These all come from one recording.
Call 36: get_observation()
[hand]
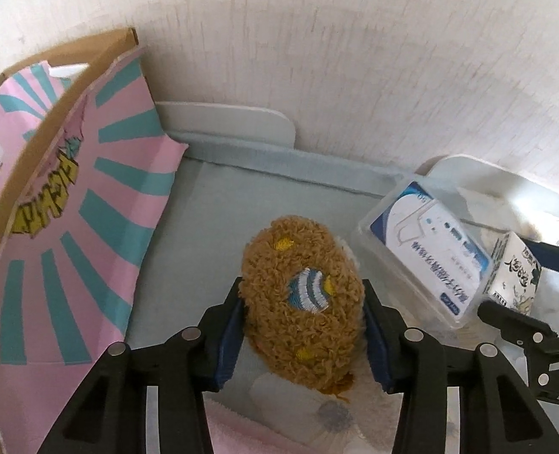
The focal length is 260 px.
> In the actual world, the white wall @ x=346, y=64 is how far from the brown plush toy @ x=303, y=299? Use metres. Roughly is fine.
0.12 m
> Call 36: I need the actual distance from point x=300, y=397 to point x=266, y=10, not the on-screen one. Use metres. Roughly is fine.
0.18 m
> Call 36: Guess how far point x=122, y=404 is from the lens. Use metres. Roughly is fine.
0.05 m
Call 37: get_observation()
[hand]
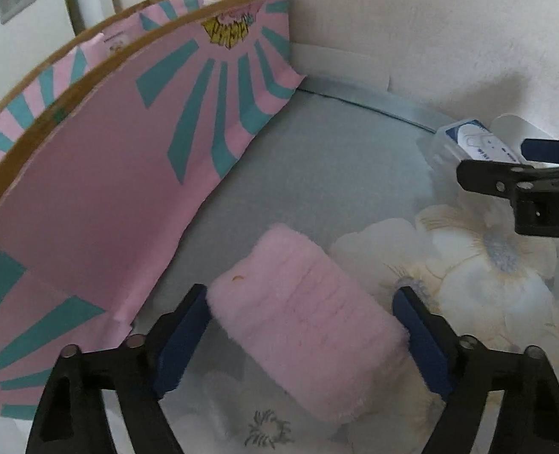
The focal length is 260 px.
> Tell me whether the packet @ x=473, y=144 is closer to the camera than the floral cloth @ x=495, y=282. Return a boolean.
false
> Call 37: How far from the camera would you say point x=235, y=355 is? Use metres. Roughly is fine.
0.10 m
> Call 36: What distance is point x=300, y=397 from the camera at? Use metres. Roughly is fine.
0.10 m
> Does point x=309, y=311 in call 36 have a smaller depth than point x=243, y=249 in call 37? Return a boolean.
true
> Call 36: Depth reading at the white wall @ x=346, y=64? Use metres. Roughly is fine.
0.12 m
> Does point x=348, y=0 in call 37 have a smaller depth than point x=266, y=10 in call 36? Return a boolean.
false
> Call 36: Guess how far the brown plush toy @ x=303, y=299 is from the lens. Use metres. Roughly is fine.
0.09 m
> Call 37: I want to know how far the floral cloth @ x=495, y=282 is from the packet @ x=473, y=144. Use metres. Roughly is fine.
0.09 m
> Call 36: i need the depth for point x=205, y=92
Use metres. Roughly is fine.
0.15 m
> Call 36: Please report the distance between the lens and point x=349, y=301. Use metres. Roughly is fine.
0.09 m
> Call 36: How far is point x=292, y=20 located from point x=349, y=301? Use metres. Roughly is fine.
0.13 m
